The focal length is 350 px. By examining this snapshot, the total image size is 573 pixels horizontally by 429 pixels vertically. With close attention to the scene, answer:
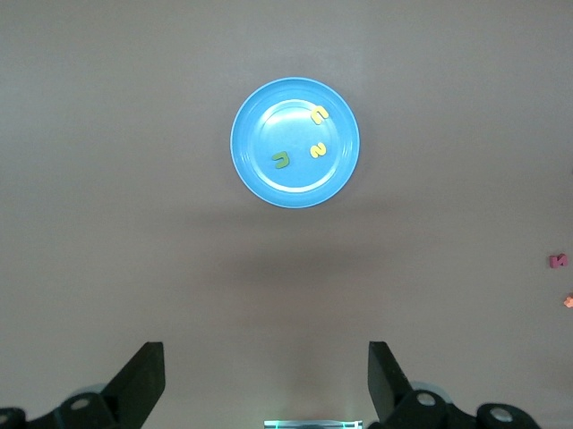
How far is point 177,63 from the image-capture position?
0.53m

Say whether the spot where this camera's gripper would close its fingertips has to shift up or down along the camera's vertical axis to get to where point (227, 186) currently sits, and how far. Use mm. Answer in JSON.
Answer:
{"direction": "up", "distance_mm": 115}

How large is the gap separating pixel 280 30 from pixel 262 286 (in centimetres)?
41.2

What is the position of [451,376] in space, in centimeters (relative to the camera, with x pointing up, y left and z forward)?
(-29.5, -30.2, 64.0)

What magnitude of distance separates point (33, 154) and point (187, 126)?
262 mm

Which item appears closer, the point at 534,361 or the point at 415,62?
the point at 415,62

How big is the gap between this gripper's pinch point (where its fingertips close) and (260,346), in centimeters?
50.1

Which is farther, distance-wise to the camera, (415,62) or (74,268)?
(74,268)

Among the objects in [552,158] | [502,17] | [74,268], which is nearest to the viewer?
[502,17]

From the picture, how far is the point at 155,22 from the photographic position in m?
0.52

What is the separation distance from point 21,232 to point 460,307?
30.67 inches

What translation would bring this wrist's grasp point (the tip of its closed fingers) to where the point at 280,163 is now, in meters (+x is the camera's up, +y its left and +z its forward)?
(0.150, 0.003, 0.390)

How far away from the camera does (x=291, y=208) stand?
1.884 feet

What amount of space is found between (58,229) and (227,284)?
0.31m

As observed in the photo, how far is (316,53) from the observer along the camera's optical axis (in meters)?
0.52

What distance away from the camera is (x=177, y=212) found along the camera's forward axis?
58.2 centimetres

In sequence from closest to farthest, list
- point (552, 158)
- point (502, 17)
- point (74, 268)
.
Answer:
point (502, 17) → point (552, 158) → point (74, 268)

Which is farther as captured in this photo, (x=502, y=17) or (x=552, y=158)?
(x=552, y=158)

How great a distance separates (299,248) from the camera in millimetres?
591

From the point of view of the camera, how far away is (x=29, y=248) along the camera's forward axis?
1.975ft

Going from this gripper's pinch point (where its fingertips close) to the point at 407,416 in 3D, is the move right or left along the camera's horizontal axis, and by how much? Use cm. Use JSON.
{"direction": "right", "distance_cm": 4.4}

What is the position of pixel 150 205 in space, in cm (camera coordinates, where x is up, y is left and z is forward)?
(2.2, 23.2, 58.0)

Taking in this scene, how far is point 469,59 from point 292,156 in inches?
11.98

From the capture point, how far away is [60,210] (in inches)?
23.06

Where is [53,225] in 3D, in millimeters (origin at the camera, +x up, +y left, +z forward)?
(-13, 406, 592)

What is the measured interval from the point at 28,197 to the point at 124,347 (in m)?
0.31

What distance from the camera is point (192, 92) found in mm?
538
